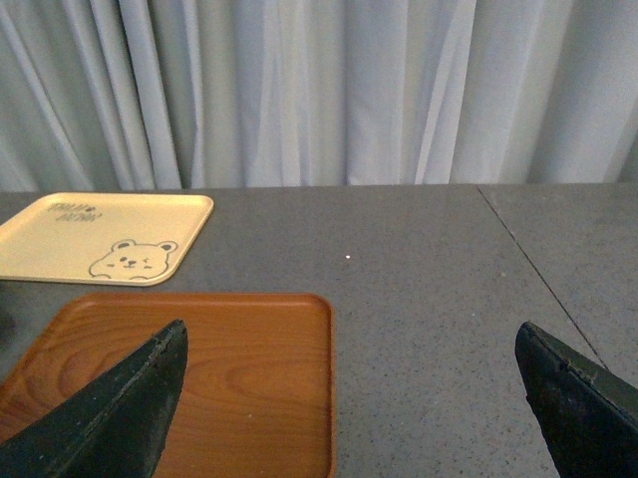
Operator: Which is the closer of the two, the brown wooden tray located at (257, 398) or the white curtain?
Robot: The brown wooden tray
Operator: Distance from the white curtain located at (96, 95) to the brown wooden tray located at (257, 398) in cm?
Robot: 54.3 centimetres
